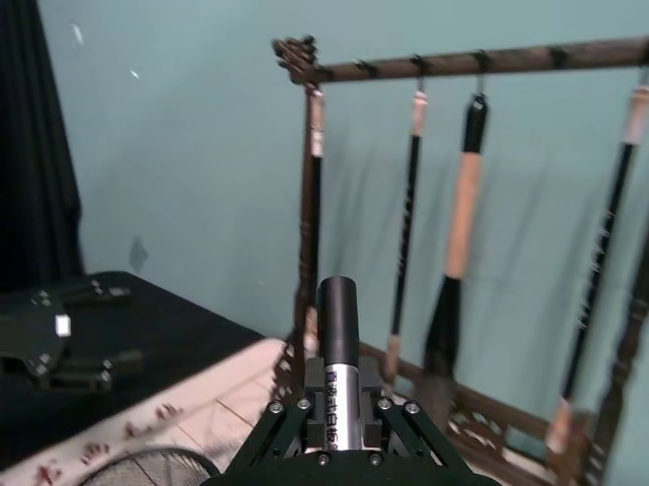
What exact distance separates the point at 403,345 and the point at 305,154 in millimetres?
242

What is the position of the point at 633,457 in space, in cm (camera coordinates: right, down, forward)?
(25.7, 17.7, 32.8)

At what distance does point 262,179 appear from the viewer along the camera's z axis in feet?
1.736

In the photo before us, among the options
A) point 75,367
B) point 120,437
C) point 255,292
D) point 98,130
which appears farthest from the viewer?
point 98,130

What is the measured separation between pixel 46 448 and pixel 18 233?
0.602 meters

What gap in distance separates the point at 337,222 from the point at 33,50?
2.335 feet

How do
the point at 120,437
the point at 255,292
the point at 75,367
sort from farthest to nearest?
the point at 255,292 > the point at 120,437 > the point at 75,367

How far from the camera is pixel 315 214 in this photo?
337 mm

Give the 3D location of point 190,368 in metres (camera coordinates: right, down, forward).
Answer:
(-0.162, 0.153, 0.488)

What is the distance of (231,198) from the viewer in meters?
0.570

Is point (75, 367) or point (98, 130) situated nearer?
point (75, 367)

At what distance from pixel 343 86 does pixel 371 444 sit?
376mm

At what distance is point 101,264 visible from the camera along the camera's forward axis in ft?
2.788

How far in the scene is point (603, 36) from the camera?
0.970 ft

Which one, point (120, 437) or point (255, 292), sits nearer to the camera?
point (120, 437)

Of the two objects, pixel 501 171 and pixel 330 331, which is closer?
pixel 330 331

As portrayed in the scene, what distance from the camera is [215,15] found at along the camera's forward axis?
0.518m

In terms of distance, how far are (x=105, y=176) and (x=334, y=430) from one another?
77.5cm

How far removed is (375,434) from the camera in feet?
0.461

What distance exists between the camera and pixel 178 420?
15.77 inches

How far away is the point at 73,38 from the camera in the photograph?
73.5 cm

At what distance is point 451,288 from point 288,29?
14.14 inches

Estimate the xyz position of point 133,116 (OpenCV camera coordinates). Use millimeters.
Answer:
(-319, -214, 671)
